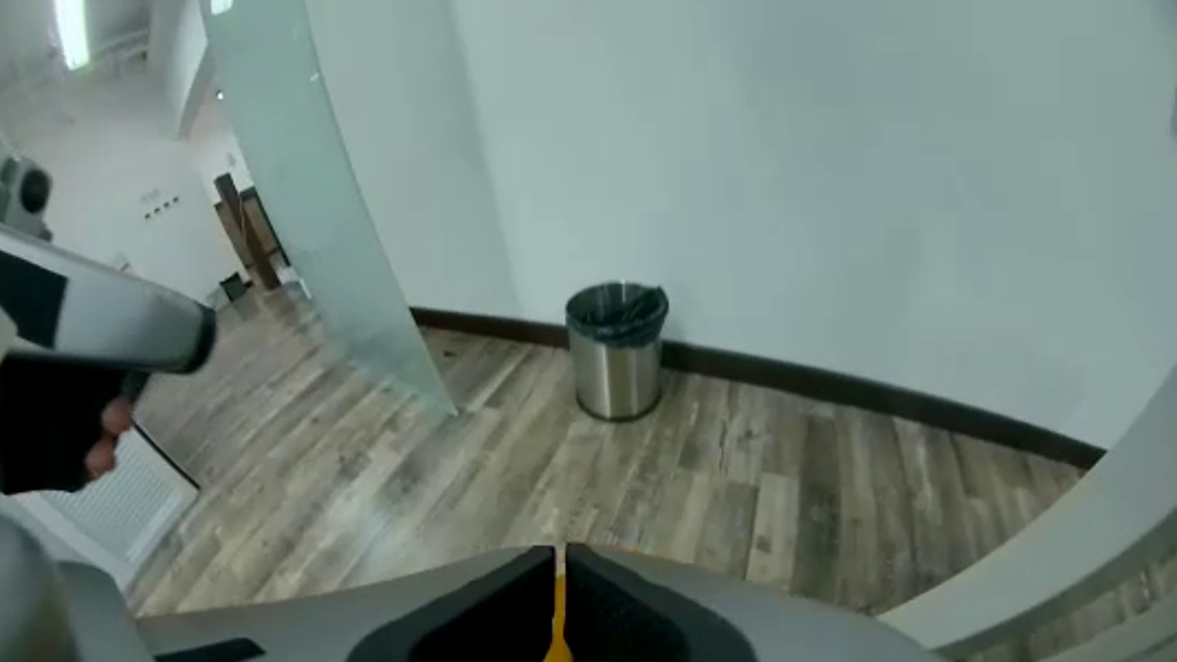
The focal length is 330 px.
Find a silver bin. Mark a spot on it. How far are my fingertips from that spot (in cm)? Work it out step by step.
Where the fingertips would meet: pixel (543, 536), depth: about 10.7 cm
Silver bin: pixel (621, 357), depth: about 75.7 cm
Ahead = object depth - fingertip depth = 75.7 - 10.7 = 65.0 cm
Right of the fingertips: about 14.0 cm
Down from the fingertips: about -10.7 cm
Straight-line distance = sqrt(ahead^2 + right^2 + down^2) = sqrt(65.0^2 + 14.0^2 + (-10.7)^2) = 67.3 cm
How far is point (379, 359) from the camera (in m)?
1.086
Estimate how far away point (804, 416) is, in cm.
80.7
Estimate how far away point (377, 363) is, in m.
1.138
